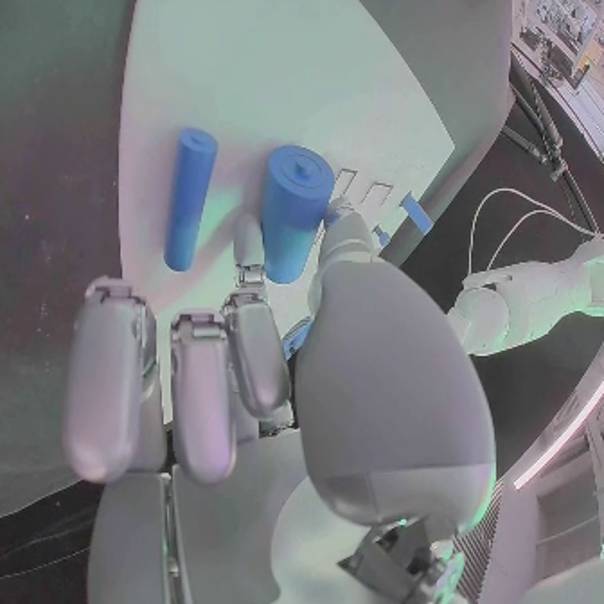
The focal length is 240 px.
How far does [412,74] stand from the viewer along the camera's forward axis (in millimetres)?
127

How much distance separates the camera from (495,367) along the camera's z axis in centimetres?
79.2

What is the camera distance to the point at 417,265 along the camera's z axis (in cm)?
77.2

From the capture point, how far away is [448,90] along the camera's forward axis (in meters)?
0.170

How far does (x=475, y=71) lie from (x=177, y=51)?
29.2cm

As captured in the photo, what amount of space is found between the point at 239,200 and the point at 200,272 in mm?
43

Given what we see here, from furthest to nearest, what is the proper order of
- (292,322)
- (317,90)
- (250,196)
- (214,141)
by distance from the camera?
(292,322), (250,196), (317,90), (214,141)

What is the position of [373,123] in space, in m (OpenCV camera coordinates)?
(0.047, -0.094, 0.139)

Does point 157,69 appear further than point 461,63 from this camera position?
No

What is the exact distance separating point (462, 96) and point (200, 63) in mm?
279

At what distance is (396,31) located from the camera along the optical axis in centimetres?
9.5

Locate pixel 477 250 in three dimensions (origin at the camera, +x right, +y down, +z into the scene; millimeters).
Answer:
(554, -124, 642)

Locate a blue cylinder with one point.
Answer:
[299,211]

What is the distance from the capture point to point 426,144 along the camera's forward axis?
21.8 centimetres

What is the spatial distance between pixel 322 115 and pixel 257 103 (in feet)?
0.133

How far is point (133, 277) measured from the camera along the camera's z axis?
101mm

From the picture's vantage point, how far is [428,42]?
4.45 inches

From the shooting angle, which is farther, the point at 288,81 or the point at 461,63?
the point at 461,63
